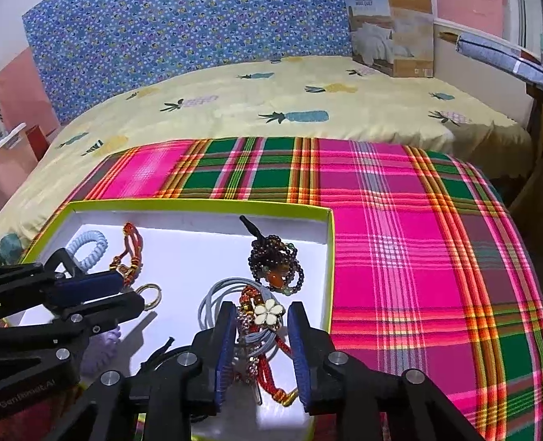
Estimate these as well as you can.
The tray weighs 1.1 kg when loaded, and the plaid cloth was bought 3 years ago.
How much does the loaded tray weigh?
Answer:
1.1 kg
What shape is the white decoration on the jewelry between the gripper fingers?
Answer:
A flower
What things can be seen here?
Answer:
A green-rimmed tray, bracelets, hair ties, a ring, black gripper fingers, a plaid cloth, a bed and a cardboard box.
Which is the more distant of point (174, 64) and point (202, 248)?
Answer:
point (174, 64)
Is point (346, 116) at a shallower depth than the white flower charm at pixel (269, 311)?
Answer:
no
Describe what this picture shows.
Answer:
Black robotic gripper fingers reach into a white tray with a green rim that holds jewelry and hair ties, set on a plaid cloth with a bed behind it.
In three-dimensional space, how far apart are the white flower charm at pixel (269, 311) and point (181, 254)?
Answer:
9.1 centimetres
